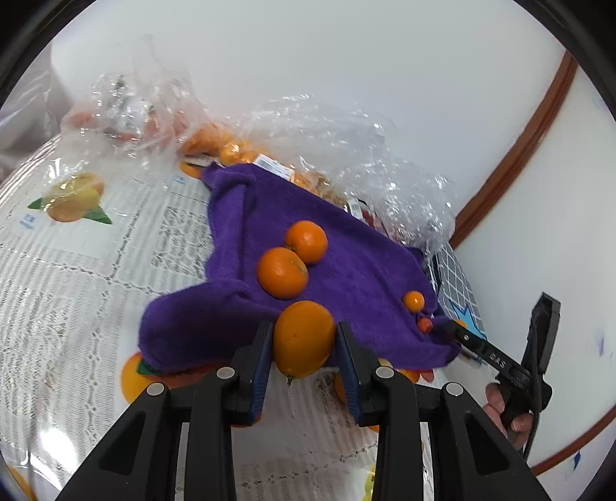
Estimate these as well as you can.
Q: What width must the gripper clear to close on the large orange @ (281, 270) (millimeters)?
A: 36 mm.
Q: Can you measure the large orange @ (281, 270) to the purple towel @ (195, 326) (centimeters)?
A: 8.0 cm.
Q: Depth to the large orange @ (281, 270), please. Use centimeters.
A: 17.3 cm.
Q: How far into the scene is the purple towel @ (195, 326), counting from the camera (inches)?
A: 4.3 in.
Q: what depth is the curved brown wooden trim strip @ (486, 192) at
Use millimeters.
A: 575 mm.
